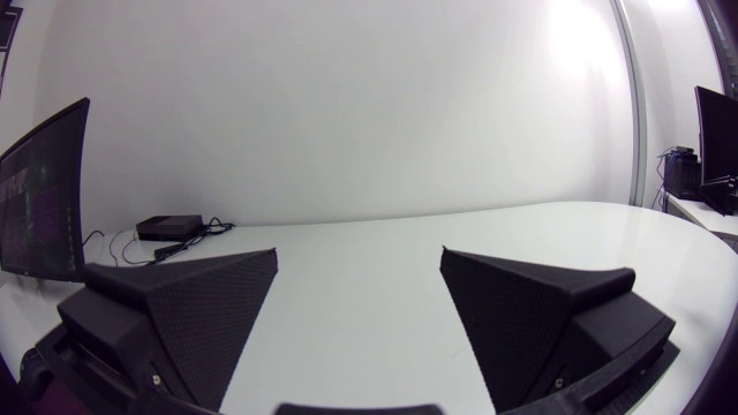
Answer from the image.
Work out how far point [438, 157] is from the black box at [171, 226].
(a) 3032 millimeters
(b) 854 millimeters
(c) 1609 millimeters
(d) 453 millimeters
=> b
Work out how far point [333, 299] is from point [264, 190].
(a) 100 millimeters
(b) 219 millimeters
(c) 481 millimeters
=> c
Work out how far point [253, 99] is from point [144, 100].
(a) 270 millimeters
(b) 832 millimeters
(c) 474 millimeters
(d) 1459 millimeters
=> c
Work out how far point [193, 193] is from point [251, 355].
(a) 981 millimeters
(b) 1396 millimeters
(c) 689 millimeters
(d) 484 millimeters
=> c
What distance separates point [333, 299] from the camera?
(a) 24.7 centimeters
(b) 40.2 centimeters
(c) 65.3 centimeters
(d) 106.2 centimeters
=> b
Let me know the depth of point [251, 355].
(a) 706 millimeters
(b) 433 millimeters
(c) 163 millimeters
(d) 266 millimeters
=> d
